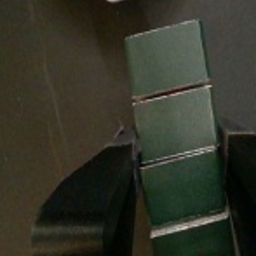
- depth at the tabletop seen at <28, 86>: 21.7 cm.
- depth to the green sushi roll seen at <173, 86>: 10.5 cm.
- distance from camera to pixel <248, 25>: 17.8 cm.
